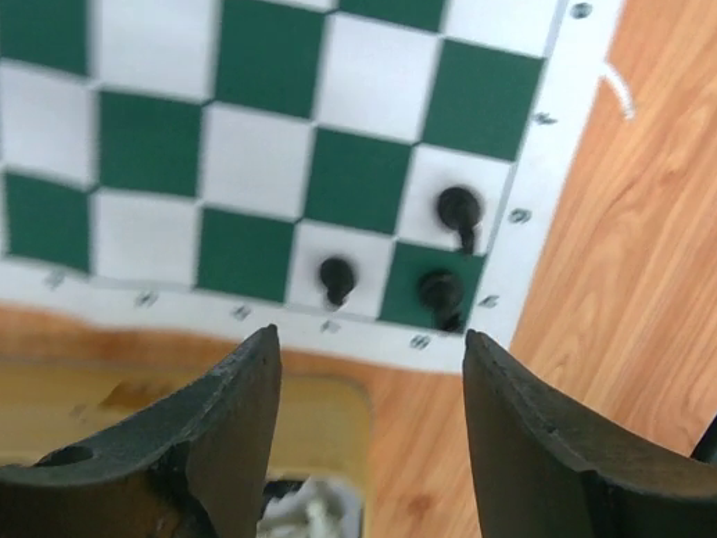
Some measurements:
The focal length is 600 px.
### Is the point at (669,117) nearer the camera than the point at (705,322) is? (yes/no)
yes

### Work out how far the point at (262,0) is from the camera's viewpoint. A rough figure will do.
20 cm

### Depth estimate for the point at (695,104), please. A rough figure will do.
21 cm

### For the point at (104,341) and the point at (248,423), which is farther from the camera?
the point at (104,341)

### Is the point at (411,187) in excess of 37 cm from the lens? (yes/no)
no

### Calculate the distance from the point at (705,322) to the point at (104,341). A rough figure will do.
25 cm

